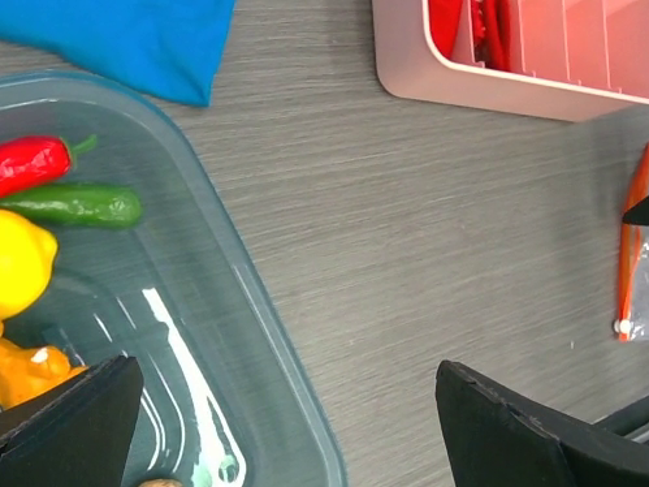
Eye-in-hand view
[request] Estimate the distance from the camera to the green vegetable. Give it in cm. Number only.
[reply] 32.9
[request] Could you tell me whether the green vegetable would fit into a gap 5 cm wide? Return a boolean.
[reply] True
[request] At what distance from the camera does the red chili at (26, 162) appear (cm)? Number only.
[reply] 29.7
